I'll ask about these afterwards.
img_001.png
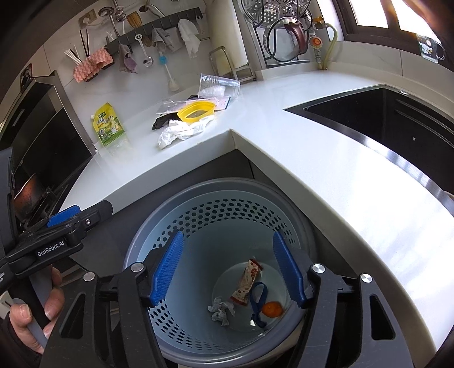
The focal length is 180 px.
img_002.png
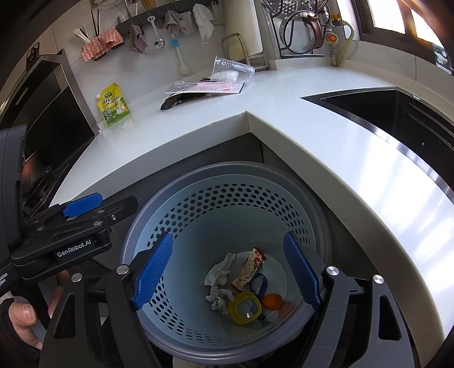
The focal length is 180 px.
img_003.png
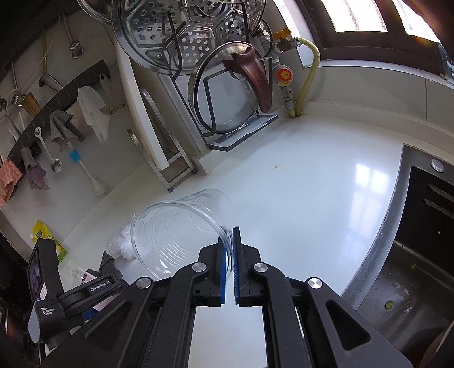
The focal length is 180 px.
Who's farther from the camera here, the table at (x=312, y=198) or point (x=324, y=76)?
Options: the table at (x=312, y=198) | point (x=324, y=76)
point (x=324, y=76)
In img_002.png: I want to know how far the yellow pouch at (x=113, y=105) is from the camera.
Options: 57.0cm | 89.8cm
57.0cm
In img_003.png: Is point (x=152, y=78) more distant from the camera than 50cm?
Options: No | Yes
No
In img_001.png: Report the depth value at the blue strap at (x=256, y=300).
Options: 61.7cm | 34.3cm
34.3cm
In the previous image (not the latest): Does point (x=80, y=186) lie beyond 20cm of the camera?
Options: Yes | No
Yes
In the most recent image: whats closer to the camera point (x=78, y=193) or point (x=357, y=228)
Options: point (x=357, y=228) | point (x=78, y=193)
point (x=357, y=228)
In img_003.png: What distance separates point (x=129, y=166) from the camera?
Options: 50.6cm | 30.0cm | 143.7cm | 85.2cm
50.6cm
